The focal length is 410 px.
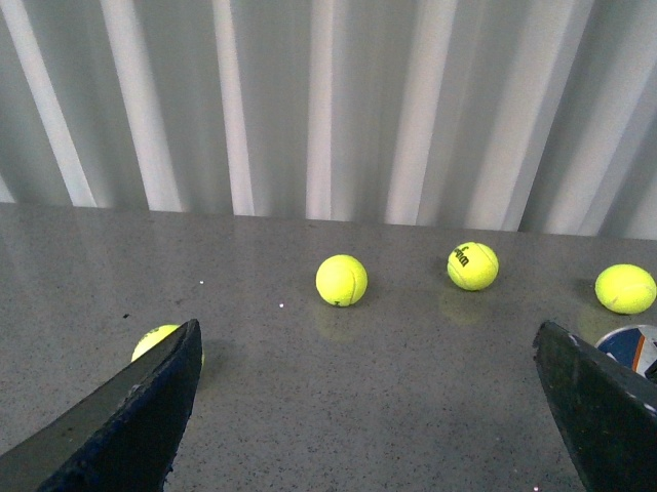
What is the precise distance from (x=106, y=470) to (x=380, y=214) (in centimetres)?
71.4

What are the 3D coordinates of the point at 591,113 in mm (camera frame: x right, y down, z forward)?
(424, -223, 652)

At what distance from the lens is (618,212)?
0.748 meters

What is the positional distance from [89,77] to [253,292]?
0.452 meters

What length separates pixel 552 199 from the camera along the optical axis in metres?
0.739

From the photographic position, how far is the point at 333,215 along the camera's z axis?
748 mm

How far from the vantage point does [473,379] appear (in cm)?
44.8

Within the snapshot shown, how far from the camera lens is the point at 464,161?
705 millimetres

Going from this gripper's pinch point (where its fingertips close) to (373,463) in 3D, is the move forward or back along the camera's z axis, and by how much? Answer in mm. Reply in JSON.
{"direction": "forward", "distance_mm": 256}

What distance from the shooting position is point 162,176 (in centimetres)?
72.4

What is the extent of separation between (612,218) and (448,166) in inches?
13.37

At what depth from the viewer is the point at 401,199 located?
72.9cm

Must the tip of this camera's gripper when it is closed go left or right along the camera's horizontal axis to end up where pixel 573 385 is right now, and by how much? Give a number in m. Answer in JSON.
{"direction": "right", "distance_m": 0.043}

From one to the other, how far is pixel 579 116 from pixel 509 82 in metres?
0.137

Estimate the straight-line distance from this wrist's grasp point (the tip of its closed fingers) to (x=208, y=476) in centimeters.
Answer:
31.1

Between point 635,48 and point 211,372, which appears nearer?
point 211,372

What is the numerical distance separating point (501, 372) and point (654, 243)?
1.718 feet

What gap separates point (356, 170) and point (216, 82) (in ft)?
0.876

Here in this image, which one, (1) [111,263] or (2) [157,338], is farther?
(1) [111,263]

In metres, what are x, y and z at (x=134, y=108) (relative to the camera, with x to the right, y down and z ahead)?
(-0.310, -0.231, 0.652)

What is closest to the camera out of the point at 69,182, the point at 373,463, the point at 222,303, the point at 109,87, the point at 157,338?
the point at 373,463

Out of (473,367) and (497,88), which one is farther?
(497,88)

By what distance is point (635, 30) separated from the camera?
22.74 inches

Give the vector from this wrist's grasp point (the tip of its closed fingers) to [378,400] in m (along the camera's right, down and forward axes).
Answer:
(0.042, 0.130, 0.316)

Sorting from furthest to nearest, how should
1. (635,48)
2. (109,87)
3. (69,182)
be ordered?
(69,182), (109,87), (635,48)

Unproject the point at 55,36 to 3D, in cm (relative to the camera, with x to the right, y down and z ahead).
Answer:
(-40.8, -32.4, 60.9)

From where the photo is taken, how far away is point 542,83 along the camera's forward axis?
61.0 centimetres
